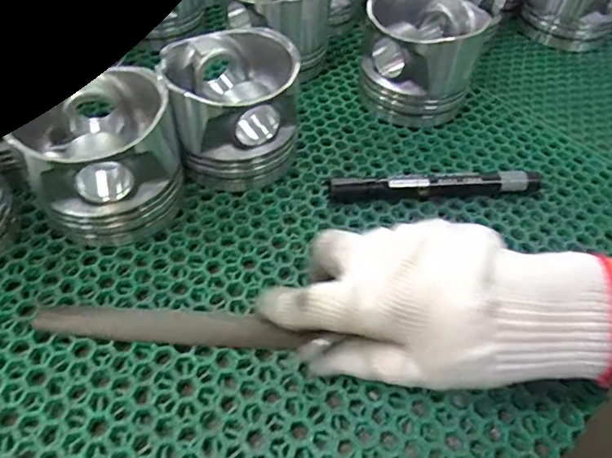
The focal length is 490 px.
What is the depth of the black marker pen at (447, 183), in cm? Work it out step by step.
Edges: (327, 190), (540, 180)
Physical size parallel to the image plane ≈ 14.5 cm
Apparent size = sqrt((540 - 327)^2 + (190 - 180)^2) = 213 px
Depth = focal length * physical size / apparent size = 490 * 14.5 / 213 = 33.4 cm
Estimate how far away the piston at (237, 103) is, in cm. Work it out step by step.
Edges: (229, 29), (229, 191)
Physical size parallel to the image plane ≈ 11.0 cm
Apparent size = 191 - 29 = 162 px
Depth = focal length * physical size / apparent size = 490 * 11.0 / 162 = 33.3 cm
